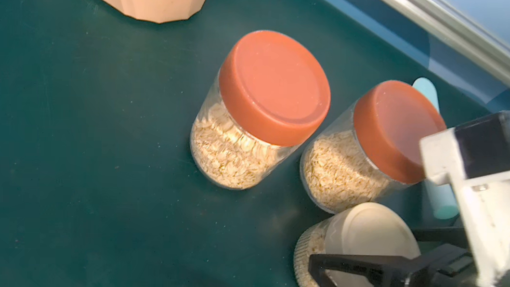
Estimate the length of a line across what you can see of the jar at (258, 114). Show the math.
Real span ≈ 12.3 cm
Endpoints: (218, 184), (300, 45)
Span in pixels = √((300 − 218)² + (184 − 45)²) = 161 px
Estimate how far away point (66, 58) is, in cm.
29.3
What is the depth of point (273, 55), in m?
0.23
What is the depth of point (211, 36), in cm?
36.6
